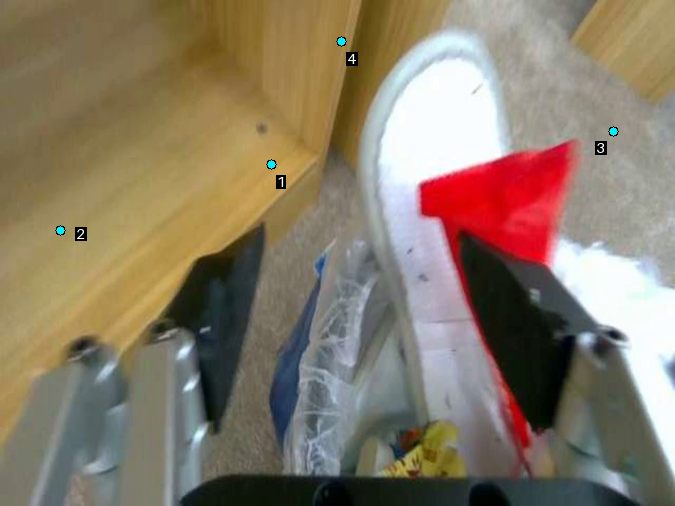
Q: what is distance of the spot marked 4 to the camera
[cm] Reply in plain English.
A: The depth is 34.1 cm.
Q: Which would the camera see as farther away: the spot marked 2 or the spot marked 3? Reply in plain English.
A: The farther one is the spot marked 3.
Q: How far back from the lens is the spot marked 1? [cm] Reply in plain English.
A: It's roughly 41.1 cm from the lens.
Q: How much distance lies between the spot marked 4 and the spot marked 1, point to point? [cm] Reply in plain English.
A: Close to 13.5 cm.
